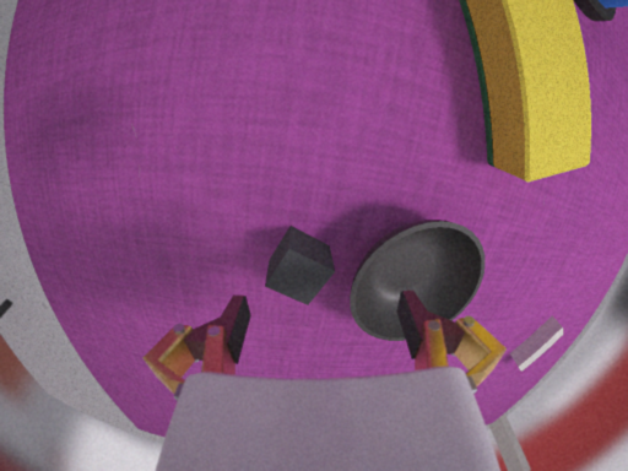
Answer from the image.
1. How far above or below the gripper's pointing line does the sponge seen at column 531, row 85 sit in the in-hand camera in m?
Nudge it 0.104m up.
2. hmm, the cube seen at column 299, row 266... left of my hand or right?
The cube seen at column 299, row 266? left.
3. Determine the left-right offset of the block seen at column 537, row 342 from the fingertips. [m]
0.276m to the right to line up with the block seen at column 537, row 342.
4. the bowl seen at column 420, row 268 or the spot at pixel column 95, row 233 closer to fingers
It's the bowl that's closer.
